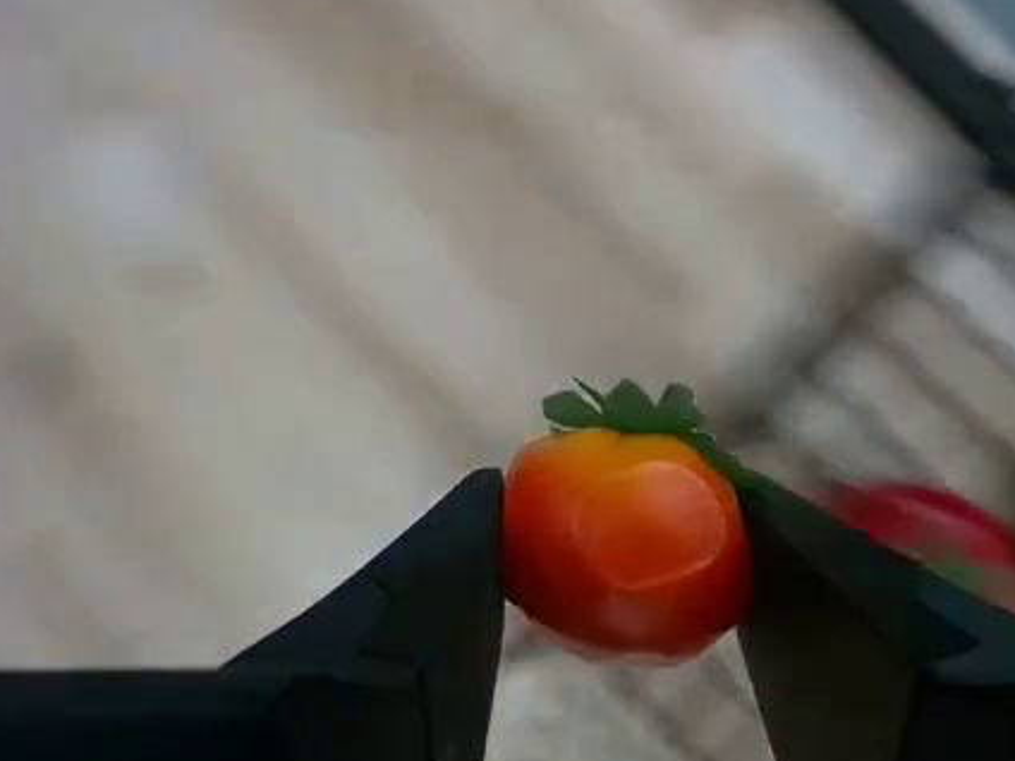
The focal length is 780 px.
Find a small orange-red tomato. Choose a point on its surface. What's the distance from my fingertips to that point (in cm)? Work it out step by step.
Where the fingertips would meet: at (633, 514), depth ≈ 10.9 cm
Small orange-red tomato: at (625, 537), depth ≈ 8.7 cm
Forward = object depth − fingertip depth = 8.7 − 10.9 = -2.2 cm
Right of the fingertips ≈ -0.3 cm
Down from the fingertips ≈ -0.1 cm
Distance = √(forward² + right² + down²) = √((-2.2)² + (-0.3)² + (-0.1)²) = 2.2 cm
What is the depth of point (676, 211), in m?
0.320
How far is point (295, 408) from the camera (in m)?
0.315
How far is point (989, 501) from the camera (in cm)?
30.5
